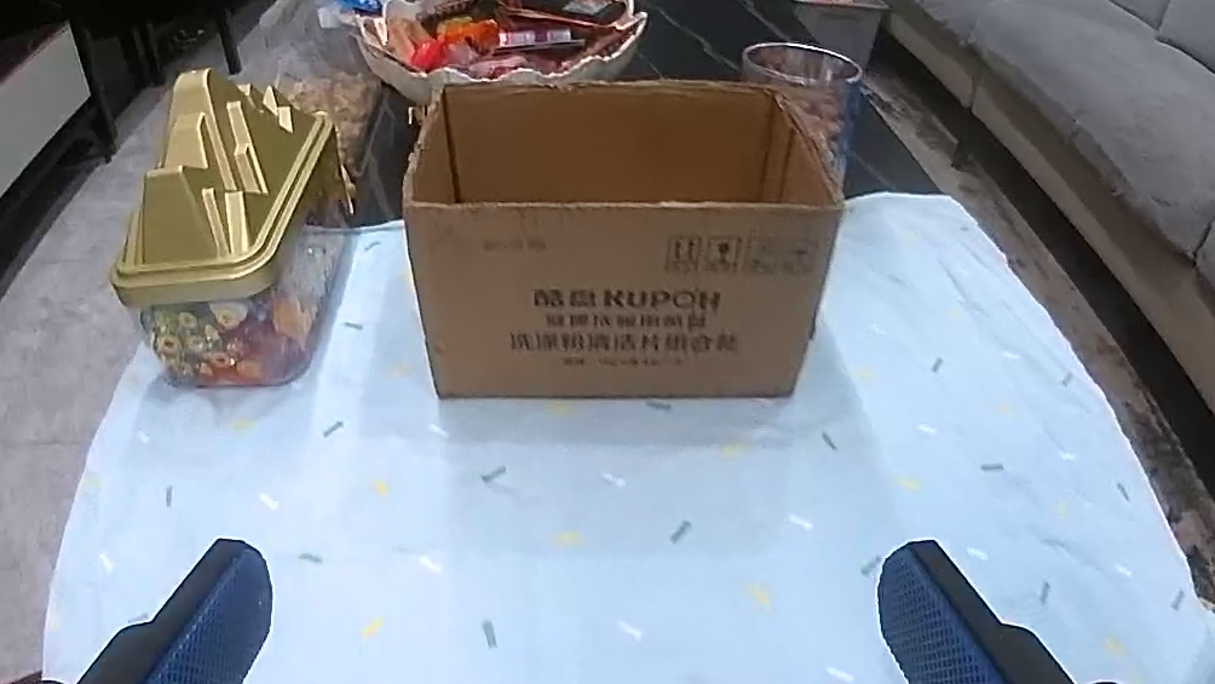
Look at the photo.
Is the stepped gold lid farther from the right or left edge of the photo? Return JSON.
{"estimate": "right"}

With col = int(2 * x / width), which index would the stepped gold lid get, column 1 or column 0? Return JSON.
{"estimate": "column 0"}

